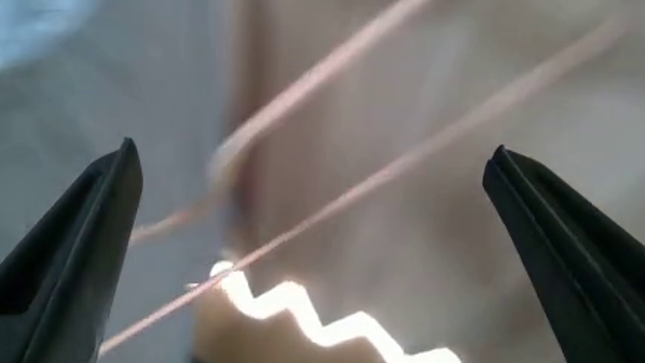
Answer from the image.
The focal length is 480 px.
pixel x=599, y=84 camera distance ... 0.445 m
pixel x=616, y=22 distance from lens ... 0.398 m
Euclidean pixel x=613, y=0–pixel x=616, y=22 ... 0.021 m
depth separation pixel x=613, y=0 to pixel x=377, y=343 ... 0.633 m
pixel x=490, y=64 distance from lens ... 0.448 m
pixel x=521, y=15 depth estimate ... 0.406 m
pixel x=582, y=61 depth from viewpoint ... 0.429 m
